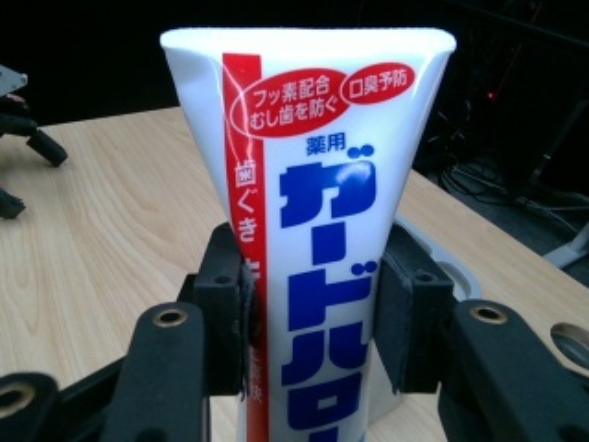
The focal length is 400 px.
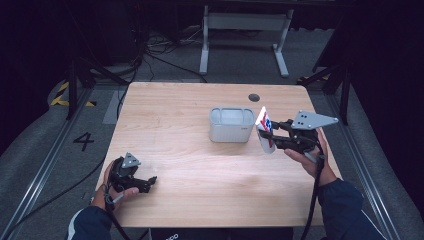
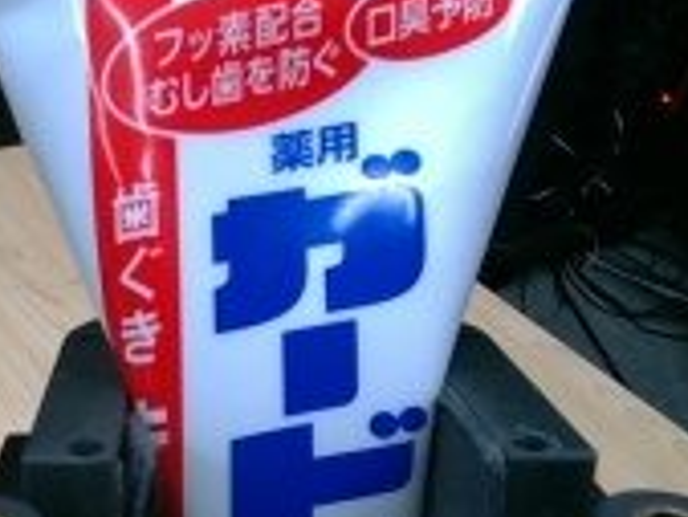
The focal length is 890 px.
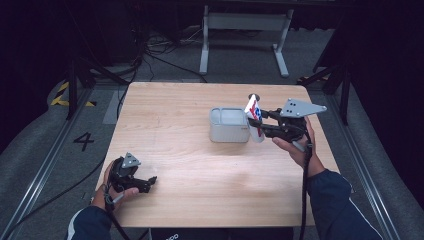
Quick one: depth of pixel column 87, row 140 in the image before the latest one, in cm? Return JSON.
{"result_cm": 7.1}
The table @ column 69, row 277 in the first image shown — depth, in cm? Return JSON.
{"result_cm": 32.9}
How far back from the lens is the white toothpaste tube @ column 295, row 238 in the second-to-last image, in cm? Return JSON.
{"result_cm": 7.7}
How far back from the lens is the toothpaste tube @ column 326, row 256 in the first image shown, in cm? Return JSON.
{"result_cm": 8.1}
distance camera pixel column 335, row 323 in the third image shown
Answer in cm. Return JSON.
{"result_cm": 8.0}
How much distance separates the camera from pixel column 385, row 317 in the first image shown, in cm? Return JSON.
{"result_cm": 8.4}
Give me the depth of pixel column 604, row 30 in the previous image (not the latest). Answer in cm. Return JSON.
{"result_cm": 183.7}
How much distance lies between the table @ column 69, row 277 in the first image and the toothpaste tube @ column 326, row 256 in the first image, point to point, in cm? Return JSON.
{"result_cm": 31.9}
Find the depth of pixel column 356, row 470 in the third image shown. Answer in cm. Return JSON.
{"result_cm": 8.5}
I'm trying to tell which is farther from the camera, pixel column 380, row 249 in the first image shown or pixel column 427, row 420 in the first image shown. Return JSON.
{"result": "pixel column 427, row 420 in the first image shown"}
